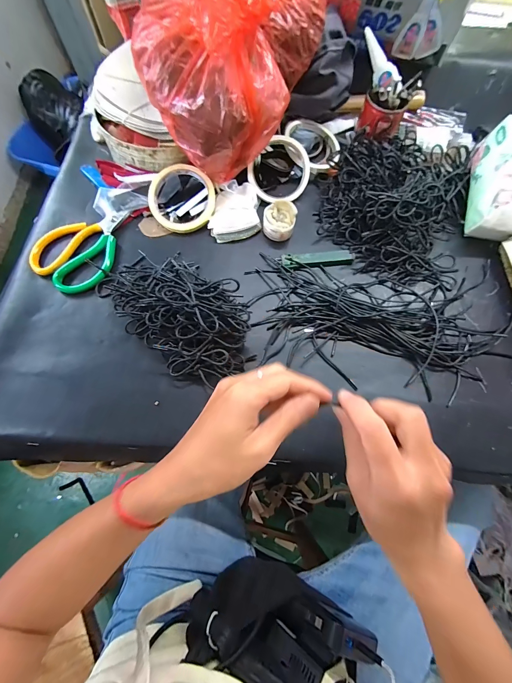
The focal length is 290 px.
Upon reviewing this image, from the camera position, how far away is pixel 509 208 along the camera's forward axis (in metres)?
0.37

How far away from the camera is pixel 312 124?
0.46 meters

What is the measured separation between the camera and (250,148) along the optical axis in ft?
1.28

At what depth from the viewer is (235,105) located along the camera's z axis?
33.3 cm

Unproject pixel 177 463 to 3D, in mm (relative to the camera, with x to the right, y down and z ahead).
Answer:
(-54, 84, 197)

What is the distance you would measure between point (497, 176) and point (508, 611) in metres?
1.14

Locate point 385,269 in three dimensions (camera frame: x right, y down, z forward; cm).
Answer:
(17.8, -9.9, 39.4)

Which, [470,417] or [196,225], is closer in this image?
[470,417]

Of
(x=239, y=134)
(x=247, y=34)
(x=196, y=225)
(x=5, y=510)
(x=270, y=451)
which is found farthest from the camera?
(x=5, y=510)

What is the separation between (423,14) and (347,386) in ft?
1.71

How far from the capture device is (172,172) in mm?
404

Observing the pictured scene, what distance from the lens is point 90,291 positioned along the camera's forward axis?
15.02 inches

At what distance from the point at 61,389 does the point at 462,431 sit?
46.3 centimetres

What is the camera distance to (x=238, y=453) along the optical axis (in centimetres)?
18.6

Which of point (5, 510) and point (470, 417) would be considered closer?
point (470, 417)

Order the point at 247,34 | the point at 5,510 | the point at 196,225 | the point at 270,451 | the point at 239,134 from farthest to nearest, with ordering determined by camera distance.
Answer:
the point at 5,510 > the point at 196,225 > the point at 239,134 > the point at 247,34 > the point at 270,451

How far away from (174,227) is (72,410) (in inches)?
10.71

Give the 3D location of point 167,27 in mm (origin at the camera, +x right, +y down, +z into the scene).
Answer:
(-99, -347, 317)

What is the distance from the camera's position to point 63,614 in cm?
23.3

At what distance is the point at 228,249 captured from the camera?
417 mm

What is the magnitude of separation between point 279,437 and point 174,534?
0.29m

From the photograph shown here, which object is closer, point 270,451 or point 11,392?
point 270,451

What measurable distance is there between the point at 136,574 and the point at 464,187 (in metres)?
0.71
